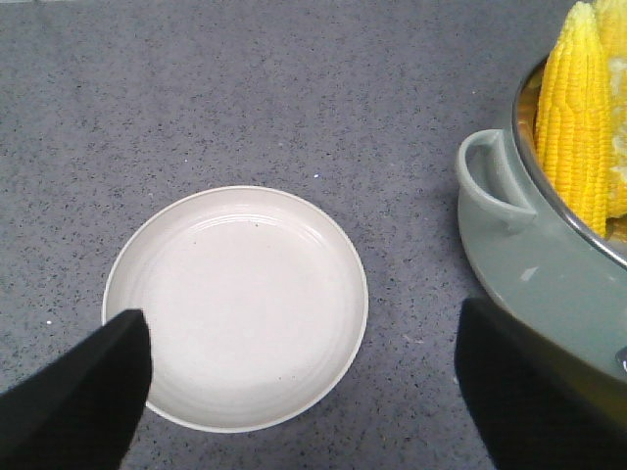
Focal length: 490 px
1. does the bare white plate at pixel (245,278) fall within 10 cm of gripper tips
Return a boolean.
false
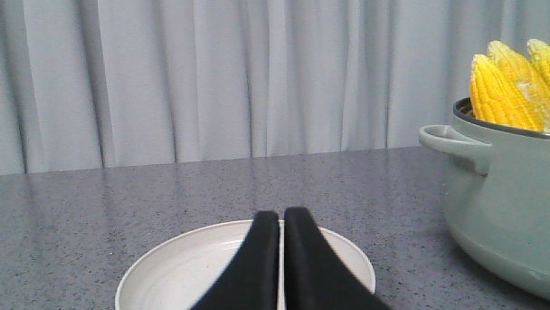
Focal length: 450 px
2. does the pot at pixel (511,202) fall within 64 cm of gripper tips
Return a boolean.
true
